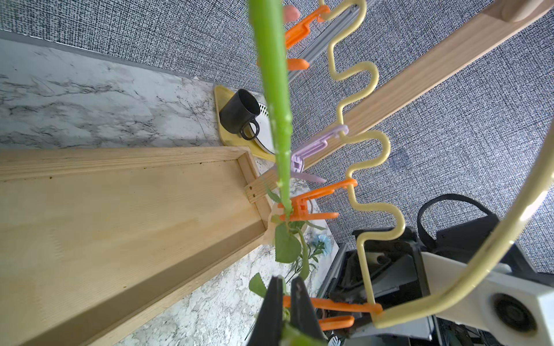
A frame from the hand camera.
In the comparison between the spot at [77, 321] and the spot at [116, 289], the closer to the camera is the spot at [77, 321].
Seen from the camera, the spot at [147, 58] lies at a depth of forty-six centimetres.
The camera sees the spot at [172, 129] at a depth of forty-four centimetres.
